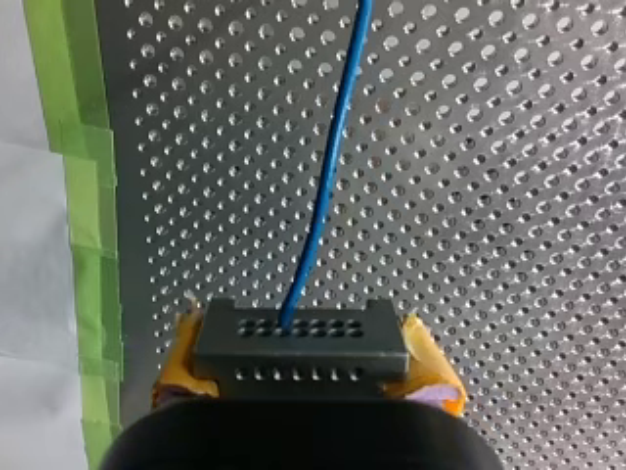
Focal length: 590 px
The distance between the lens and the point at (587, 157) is 15.9 inches.
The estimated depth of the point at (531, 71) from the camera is 14.9 inches.
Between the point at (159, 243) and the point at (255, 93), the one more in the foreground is the point at (255, 93).
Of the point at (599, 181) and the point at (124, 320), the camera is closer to the point at (599, 181).
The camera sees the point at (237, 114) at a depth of 16.2 inches.
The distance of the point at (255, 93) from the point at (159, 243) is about 6.0 inches.
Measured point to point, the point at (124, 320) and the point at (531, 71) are 15.1 inches apart.
